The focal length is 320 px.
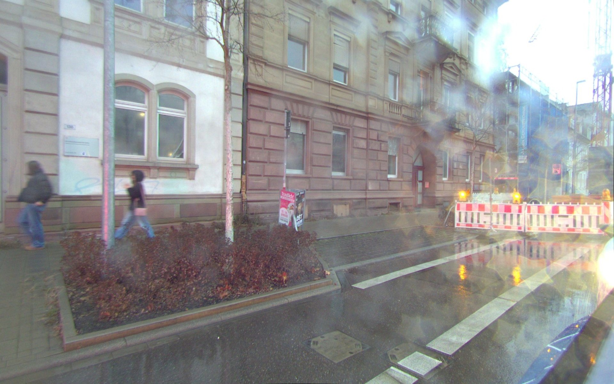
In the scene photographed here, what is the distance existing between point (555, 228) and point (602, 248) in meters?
1.22

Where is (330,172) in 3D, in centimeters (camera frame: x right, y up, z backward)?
(108, 60, -1244)

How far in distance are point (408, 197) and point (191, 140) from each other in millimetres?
11006

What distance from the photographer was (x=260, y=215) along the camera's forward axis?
10317 mm

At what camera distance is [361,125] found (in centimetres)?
1363

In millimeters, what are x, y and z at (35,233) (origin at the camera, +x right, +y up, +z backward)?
(-5198, -840, -6158)

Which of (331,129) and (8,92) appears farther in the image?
(331,129)

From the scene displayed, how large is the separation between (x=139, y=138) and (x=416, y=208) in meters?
13.2

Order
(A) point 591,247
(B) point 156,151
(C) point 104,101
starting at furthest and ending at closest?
(A) point 591,247 → (B) point 156,151 → (C) point 104,101

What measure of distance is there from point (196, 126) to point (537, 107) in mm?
26385

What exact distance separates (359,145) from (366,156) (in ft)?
2.10

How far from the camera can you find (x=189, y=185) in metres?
9.03

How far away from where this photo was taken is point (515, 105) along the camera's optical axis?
85.9ft

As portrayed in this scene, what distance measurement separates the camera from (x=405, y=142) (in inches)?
616

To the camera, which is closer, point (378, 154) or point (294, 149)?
point (294, 149)

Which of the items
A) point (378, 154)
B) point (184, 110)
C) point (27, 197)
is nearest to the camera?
point (27, 197)

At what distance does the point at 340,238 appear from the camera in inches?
340

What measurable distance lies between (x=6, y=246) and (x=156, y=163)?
3373 millimetres

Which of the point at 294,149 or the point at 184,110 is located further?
the point at 294,149

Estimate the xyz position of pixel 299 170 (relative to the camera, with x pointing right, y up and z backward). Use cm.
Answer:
(-13, 63, -1175)

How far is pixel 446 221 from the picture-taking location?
12.0 meters

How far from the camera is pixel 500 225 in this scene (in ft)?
36.3

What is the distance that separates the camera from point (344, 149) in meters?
13.4
